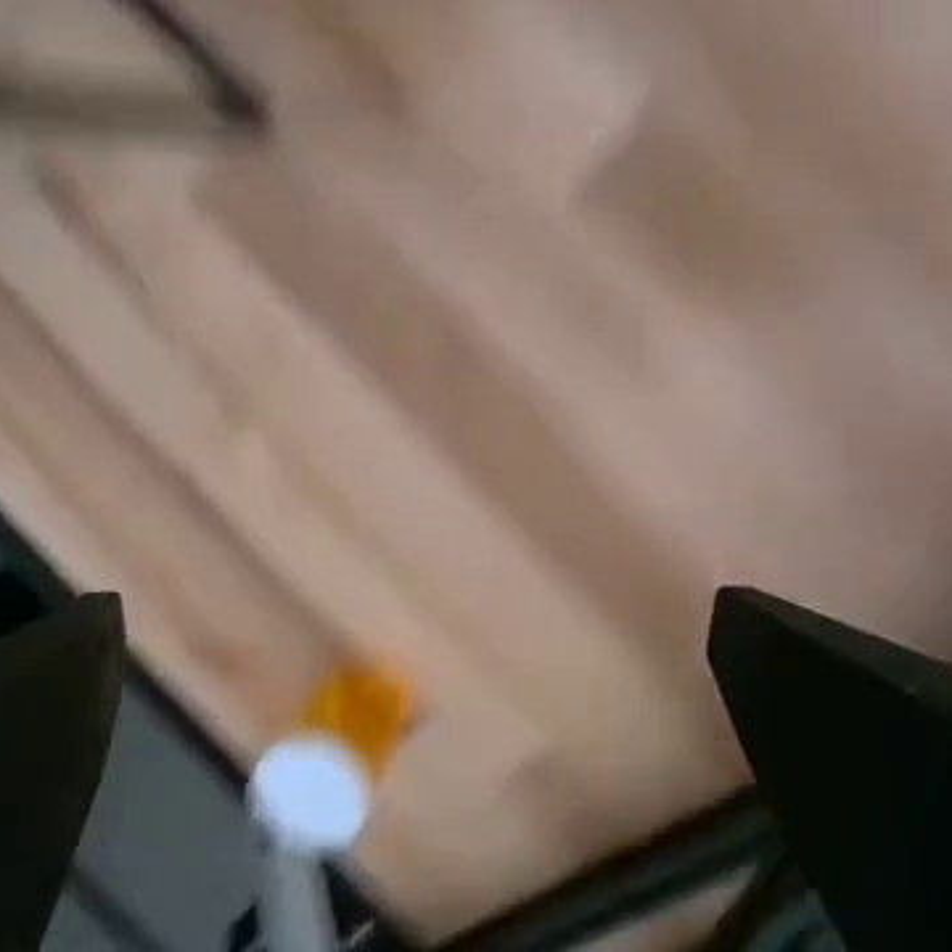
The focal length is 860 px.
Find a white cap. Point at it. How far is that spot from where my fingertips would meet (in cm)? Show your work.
Where the fingertips would meet: at (433, 622), depth ≈ 10.9 cm
White cap: at (308, 794), depth ≈ 31.0 cm
Ahead = object depth - fingertip depth = 31.0 - 10.9 = 20.1 cm
Right of the fingertips ≈ -2.6 cm
Down from the fingertips ≈ 9.7 cm
Distance = sqrt(ahead^2 + right^2 + down^2) = sqrt(20.1^2 + (-2.6)^2 + 9.7^2) = 22.5 cm
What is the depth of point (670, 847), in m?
0.332
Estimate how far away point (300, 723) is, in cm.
38.8
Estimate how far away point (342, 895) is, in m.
0.412
